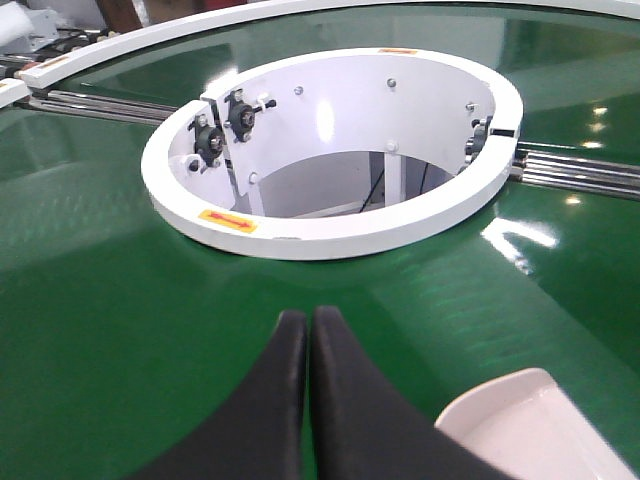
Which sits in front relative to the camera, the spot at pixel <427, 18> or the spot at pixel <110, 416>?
The spot at pixel <110, 416>.
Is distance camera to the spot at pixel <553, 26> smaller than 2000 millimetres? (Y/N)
Y.
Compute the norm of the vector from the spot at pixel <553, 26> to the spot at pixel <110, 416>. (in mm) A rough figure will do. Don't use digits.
One thousand two hundred four millimetres.
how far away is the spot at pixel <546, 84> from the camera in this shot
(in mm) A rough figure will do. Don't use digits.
Nine hundred five millimetres.
